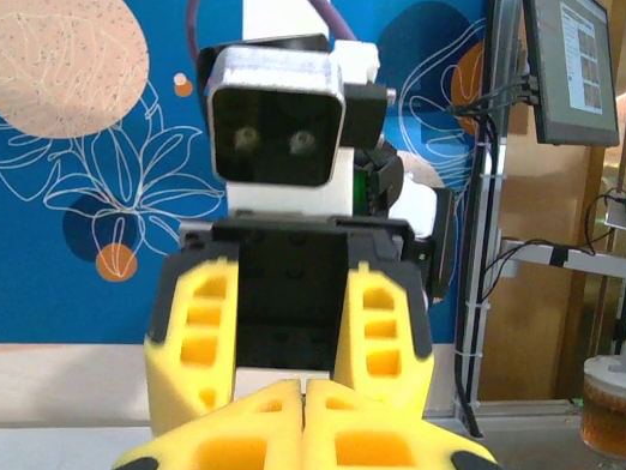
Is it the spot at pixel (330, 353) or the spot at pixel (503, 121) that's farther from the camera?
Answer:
The spot at pixel (503, 121)
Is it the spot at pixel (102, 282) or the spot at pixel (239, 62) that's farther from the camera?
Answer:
The spot at pixel (102, 282)
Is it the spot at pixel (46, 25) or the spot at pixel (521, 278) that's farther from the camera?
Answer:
The spot at pixel (521, 278)
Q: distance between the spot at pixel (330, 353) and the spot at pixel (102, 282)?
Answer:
612mm
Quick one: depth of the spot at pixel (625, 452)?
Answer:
707mm
